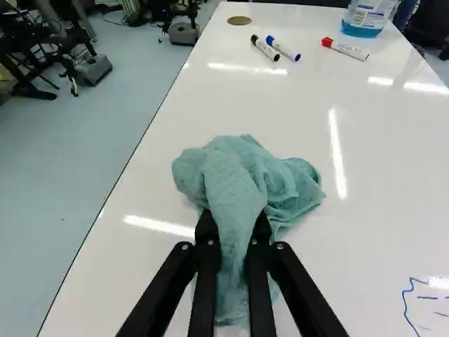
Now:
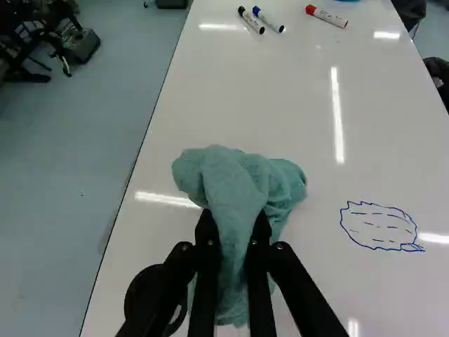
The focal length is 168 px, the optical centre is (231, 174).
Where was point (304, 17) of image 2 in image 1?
[321, 48]
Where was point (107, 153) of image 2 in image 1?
[99, 174]
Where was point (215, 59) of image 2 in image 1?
[224, 82]
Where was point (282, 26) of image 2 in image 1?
[298, 54]
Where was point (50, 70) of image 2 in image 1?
[57, 89]
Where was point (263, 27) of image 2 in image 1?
[278, 54]
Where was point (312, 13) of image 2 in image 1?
[329, 46]
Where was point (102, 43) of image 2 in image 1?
[114, 69]
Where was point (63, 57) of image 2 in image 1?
[72, 78]
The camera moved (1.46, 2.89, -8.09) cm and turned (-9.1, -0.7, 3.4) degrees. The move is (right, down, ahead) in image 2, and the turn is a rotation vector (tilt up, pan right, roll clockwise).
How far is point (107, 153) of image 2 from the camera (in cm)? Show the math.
Same point in image 1: (99, 174)
Lens distortion: small
With the camera's turn undone = (99, 174) rotated by (9.1, 0.7, -3.4) degrees = (101, 155)
Disparity in x = 101 - 107 = -6 px, too small to triangulate
Estimated depth ≈ 122.2 cm
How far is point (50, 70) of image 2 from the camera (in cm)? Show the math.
Same point in image 1: (57, 89)
Lens distortion: too large to triangulate
Estimated depth ≈ 162.0 cm
